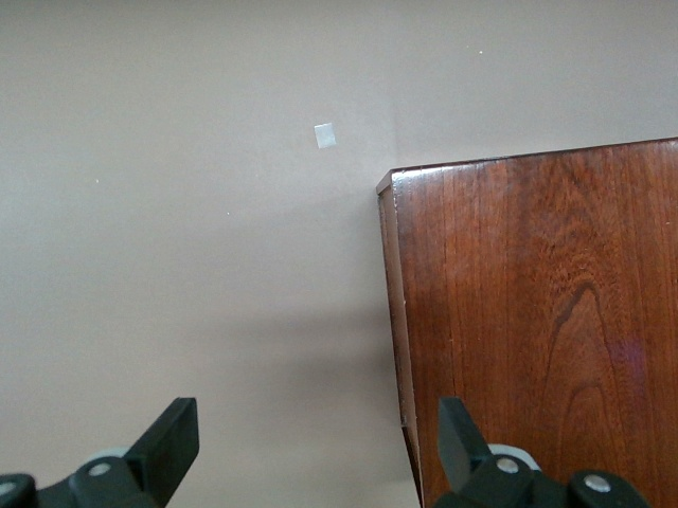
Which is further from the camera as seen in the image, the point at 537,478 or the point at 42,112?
the point at 42,112

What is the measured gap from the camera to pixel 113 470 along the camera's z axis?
0.105 meters

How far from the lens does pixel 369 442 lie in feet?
1.905

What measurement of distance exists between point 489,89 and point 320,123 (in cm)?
22.5

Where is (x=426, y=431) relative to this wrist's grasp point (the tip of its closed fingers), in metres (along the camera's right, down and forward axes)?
(0.084, 0.089, 0.195)

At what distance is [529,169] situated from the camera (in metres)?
0.338

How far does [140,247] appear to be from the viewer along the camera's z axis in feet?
1.834

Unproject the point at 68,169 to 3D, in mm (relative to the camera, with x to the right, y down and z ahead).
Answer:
(-371, -120, 550)

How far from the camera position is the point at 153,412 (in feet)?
1.906

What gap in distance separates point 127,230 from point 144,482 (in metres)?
0.511

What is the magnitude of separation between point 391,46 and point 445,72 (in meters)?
0.078

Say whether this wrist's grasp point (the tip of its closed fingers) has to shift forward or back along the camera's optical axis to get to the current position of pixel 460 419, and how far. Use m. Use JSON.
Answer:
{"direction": "back", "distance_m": 0.032}

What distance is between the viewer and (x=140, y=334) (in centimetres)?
57.1

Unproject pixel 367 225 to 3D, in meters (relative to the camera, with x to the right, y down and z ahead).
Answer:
(0.033, -0.044, 0.552)

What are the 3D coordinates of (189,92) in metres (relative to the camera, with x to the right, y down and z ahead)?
(-0.202, -0.219, 0.538)

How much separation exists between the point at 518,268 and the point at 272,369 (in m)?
0.366

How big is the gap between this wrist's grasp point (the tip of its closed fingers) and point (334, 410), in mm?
440

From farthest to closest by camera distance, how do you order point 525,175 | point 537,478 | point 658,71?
1. point 658,71
2. point 525,175
3. point 537,478

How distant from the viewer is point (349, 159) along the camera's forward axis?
0.544 m

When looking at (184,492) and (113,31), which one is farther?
(184,492)

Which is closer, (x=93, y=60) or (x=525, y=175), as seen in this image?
(x=525, y=175)

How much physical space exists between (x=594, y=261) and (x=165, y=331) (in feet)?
1.710

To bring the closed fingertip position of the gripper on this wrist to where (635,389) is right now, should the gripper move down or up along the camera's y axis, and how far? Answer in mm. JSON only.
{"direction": "down", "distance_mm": 53}

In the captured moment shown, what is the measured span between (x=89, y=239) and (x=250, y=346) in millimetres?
265

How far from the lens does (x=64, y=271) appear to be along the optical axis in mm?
564

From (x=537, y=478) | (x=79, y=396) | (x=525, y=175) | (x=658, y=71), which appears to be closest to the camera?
(x=537, y=478)

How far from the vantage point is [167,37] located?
53.1 cm
